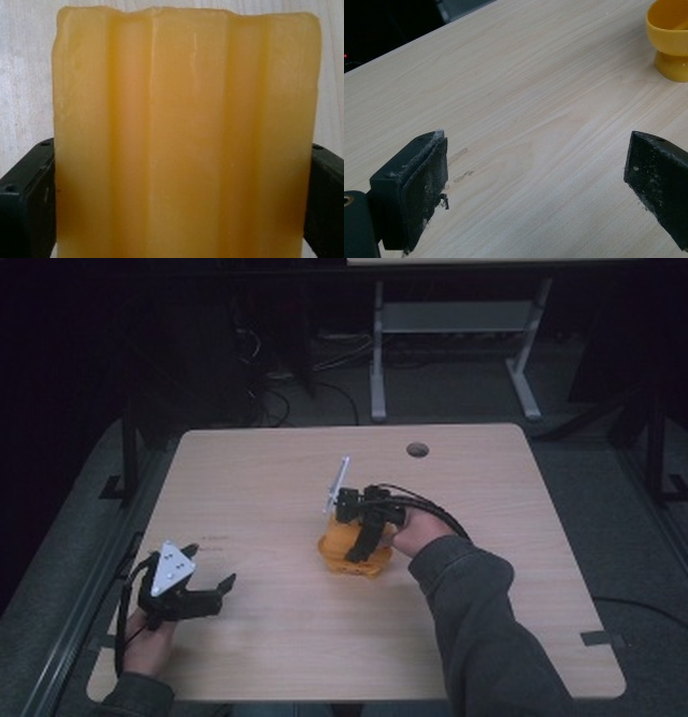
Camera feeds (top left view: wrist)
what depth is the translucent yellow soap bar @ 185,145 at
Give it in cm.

7.4 centimeters

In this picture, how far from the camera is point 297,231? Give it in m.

0.082 meters

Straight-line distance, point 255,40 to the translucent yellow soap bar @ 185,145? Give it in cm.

3.1 centimeters

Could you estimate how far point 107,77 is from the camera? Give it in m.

0.072 meters

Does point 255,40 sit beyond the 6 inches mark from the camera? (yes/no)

no

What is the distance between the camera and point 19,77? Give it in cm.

16.3 centimeters

